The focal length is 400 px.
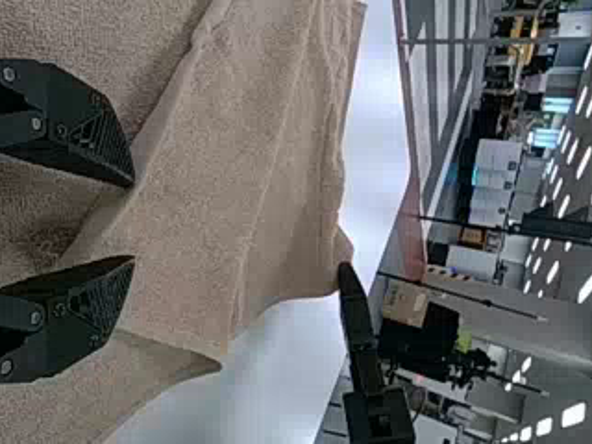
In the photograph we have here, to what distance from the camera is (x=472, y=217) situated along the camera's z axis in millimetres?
7153

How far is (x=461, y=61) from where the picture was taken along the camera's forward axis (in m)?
5.669

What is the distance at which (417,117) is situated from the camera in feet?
13.881

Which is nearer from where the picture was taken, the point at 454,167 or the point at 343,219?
the point at 343,219

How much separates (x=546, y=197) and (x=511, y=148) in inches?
46.91

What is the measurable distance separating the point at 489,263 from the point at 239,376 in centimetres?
640.5

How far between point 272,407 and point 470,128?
25.497 ft

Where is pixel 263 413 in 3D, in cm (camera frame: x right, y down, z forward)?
(-4.0, 23.5, 49.0)

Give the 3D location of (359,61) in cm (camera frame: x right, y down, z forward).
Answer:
(8.0, -20.2, 50.7)

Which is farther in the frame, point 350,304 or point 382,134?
point 382,134

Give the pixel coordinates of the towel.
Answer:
(204, 195)

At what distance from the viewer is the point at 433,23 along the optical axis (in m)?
4.062

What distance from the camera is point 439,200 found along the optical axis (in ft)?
20.161

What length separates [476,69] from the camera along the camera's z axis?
6.650 meters

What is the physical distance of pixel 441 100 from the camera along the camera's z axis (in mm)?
5049

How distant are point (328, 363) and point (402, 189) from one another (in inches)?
15.39

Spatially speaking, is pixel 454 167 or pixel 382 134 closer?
pixel 382 134

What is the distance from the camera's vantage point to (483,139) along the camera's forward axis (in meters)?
7.041
